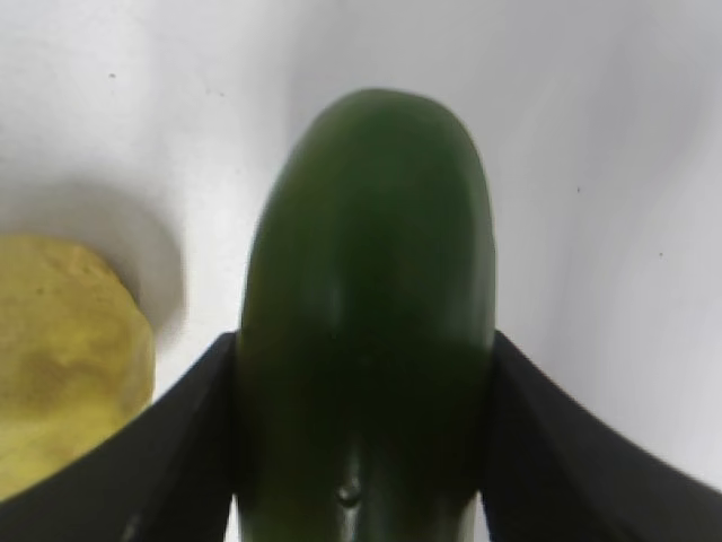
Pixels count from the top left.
### From where this photo was taken, how far away is point (x=244, y=444) in mm? Roughly is fine.
97

### From where this photo was taken, how far away is point (x=46, y=192) in mm? Roughly is fine.
160

### From where this photo was taken, how far away is point (x=113, y=223) in mm? Roughly is fine.
164

### From where this photo was taken, how far away is point (x=35, y=305) in mm? Roughly is fine.
125

### From where this photo was taken, how far away is point (x=516, y=361) in mm? Roughly is fine.
99

### From where this photo was taken, how far away is point (x=412, y=343) in mm? Roughly is fine.
87

### From where this photo was taken, how far away is point (x=73, y=186) in mm? Roughly is fine.
159

